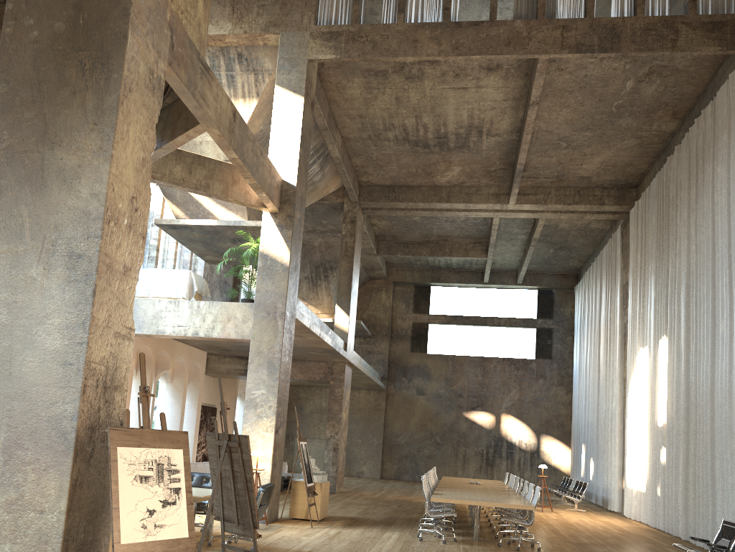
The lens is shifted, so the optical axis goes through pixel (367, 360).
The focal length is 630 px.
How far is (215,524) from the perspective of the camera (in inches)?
419

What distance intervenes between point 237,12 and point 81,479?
36.7 ft

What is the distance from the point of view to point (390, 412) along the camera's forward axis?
27876mm

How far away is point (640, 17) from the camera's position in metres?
11.4

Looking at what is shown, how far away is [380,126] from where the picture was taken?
51.6 feet

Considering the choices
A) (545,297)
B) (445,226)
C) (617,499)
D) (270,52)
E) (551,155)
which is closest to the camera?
(270,52)

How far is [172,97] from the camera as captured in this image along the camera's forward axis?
9.23 m

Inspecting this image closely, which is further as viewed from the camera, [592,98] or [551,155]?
[551,155]

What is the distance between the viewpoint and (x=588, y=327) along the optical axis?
23381 millimetres

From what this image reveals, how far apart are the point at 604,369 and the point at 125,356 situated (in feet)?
59.6

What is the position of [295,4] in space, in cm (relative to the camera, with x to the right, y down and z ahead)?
(-142, -700, 1239)

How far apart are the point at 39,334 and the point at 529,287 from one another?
25.1 metres

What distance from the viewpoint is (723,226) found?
452 inches

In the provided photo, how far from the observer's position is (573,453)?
25278 mm

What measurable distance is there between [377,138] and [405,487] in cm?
1242

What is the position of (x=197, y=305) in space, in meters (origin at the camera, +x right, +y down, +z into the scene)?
(-3.30, -1.09, 12.25)

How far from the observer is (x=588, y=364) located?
2284 cm

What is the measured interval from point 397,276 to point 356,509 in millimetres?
15622

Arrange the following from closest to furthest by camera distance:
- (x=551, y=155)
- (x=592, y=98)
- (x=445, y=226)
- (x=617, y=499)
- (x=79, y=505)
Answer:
(x=79, y=505) → (x=592, y=98) → (x=551, y=155) → (x=617, y=499) → (x=445, y=226)

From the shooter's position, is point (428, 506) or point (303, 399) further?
point (303, 399)

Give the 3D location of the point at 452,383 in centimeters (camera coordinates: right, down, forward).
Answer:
(373, 97, 2767)

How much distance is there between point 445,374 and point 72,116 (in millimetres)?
23769

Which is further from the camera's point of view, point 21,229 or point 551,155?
point 551,155
